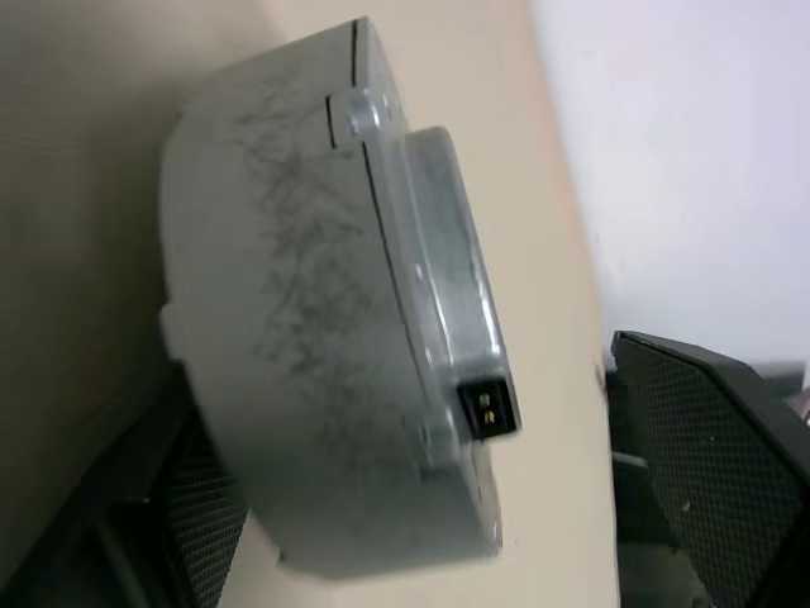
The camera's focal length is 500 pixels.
(1) How long is the motor housing from one end to the other, in centimetres?
Solution: Approx. 8.0 cm.
(2) Tell me the width of the motor housing in the real world. (Unit: centimetres)
Solution: Approx. 4.1 cm.
(3) Give me the range from the camera to the motor housing. (Unit: centimetres)
Solution: Approx. 5.9 cm.
(4) depth of the lid
(Unit: centimetres)
Solution: Approx. 6.4 cm.
